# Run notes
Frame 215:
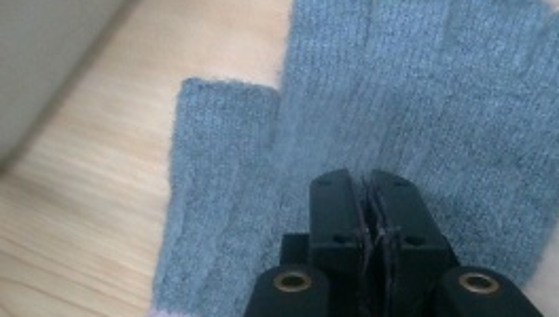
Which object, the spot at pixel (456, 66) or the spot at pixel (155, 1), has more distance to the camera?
the spot at pixel (155, 1)
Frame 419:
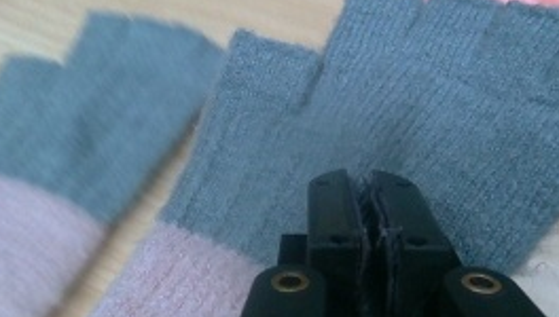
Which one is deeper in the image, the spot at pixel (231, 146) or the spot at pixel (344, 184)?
the spot at pixel (231, 146)
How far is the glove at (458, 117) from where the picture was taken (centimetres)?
10.4 cm
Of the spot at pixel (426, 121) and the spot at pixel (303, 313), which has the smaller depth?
the spot at pixel (303, 313)
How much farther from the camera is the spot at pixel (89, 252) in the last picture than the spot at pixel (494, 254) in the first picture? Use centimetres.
7.9 cm
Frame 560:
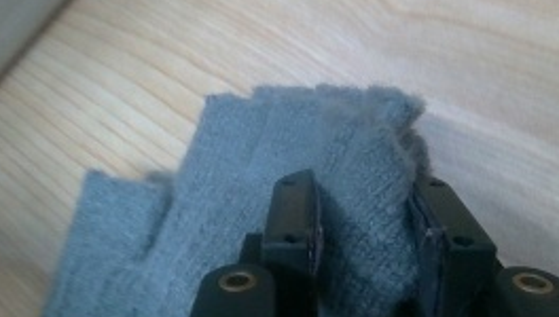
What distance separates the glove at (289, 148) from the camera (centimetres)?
11.4 cm
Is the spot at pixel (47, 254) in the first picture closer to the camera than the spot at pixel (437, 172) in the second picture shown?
no
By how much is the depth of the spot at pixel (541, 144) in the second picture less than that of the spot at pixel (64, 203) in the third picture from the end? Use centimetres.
10.6 cm
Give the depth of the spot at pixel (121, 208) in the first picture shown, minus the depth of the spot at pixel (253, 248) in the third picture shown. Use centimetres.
11.2 cm
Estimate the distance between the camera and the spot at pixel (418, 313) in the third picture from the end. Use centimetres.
7.4 cm
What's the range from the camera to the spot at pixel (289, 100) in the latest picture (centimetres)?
12.3 cm
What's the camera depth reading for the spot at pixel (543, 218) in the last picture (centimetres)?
11.5 cm
